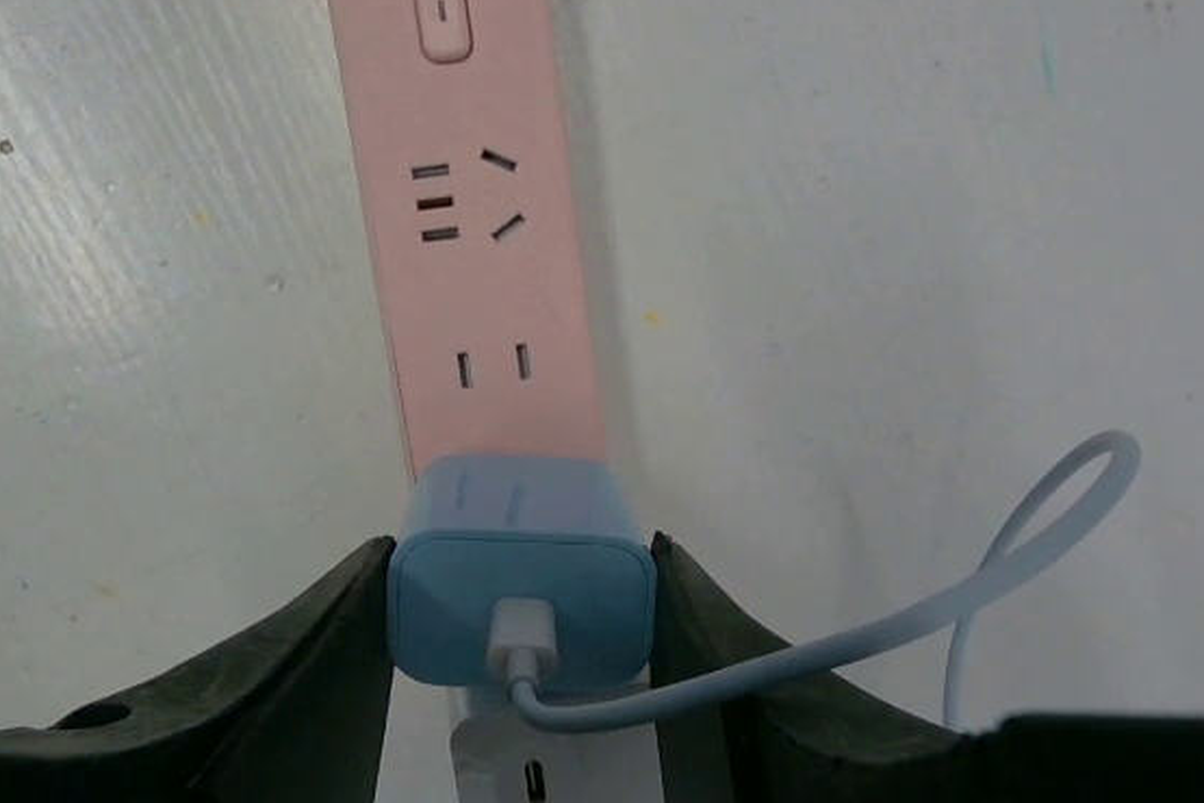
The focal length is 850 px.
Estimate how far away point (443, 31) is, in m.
0.169
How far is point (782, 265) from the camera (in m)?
0.216
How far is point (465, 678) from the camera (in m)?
0.134
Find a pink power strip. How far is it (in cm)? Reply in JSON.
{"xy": [441, 18], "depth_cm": 16.8}
